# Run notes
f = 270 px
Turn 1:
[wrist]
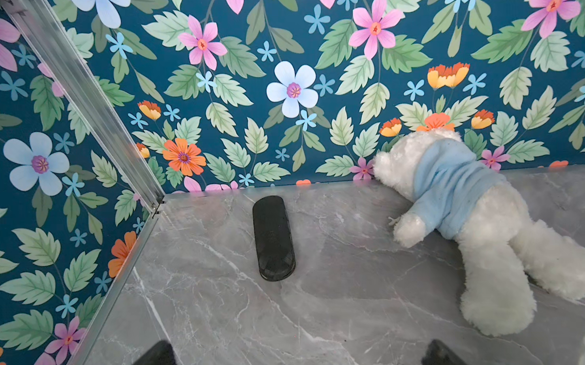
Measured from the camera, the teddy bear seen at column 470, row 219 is 13.3 inches away.
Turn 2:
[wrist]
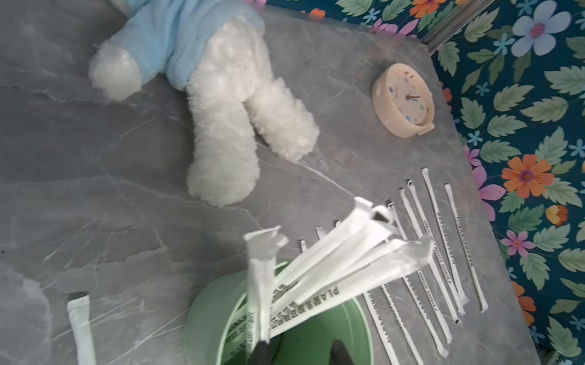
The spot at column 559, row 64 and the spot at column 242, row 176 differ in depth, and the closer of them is the spot at column 242, row 176.
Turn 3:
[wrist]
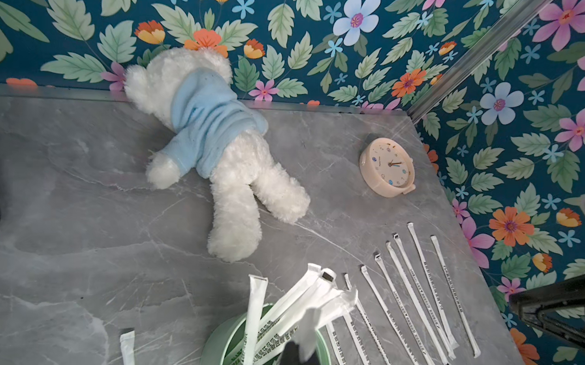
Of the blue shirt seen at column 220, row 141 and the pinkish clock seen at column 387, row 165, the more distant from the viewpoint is the pinkish clock.
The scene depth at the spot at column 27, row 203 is 13.4 inches.
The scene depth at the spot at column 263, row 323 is 9.9 inches.
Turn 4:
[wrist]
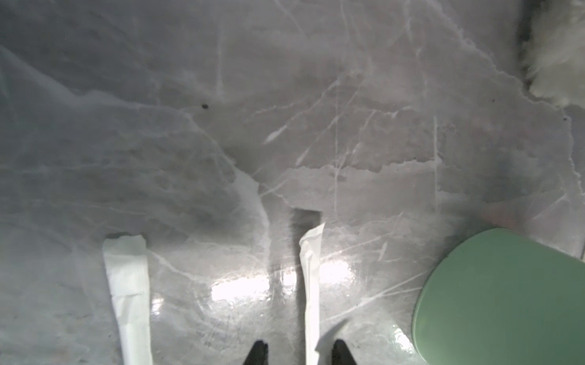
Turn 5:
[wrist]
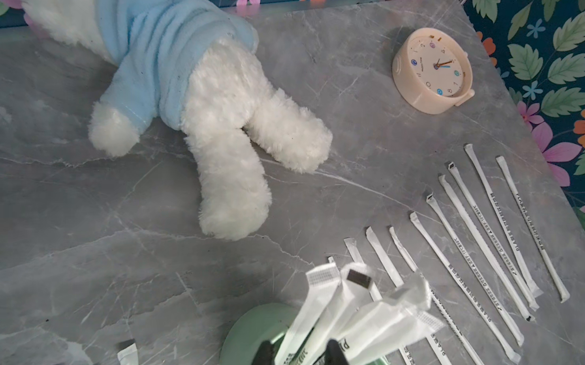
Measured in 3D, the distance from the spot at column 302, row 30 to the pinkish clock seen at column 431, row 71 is 8.3 inches.
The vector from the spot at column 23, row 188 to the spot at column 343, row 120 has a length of 14.4 inches.
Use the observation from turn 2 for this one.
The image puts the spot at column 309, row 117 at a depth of 13.3 inches.
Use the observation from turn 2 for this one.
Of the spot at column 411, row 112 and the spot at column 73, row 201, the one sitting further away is the spot at column 411, row 112.
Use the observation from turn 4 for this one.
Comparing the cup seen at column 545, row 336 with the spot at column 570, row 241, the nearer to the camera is the cup seen at column 545, row 336.
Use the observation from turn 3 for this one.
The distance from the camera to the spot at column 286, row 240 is 17.5 inches.
